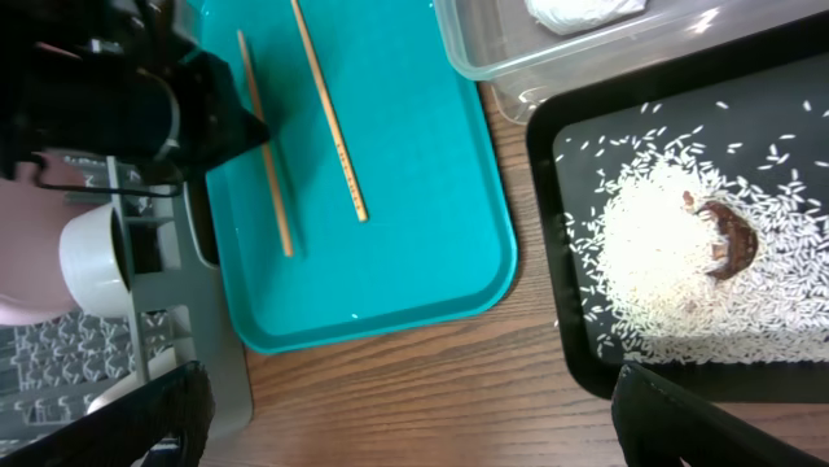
<question>Should you shift left or right to be lined up with the black tray at pixel (760, 382)?
A) right B) left</question>
<answer>A</answer>
<question>What's the fingertip-to-target distance if the target is the teal tray at pixel (409, 270)?
A) 10.1 inches B) 4.8 inches C) 1.1 inches D) 2.3 inches</question>
<answer>A</answer>
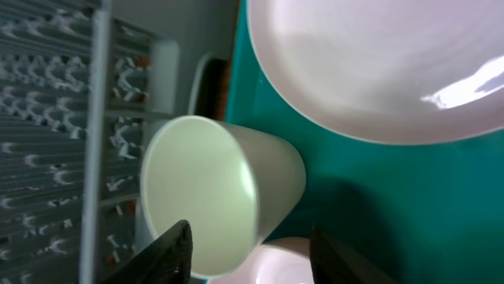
<question>Should you shift left or right to be lined up with the plate at pixel (383, 67)?
A) left B) right</question>
<answer>B</answer>
<question>What's the fingertip-to-target distance if the target is the teal tray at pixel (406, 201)?
A) 12.1 inches B) 4.3 inches C) 7.2 inches</question>
<answer>B</answer>
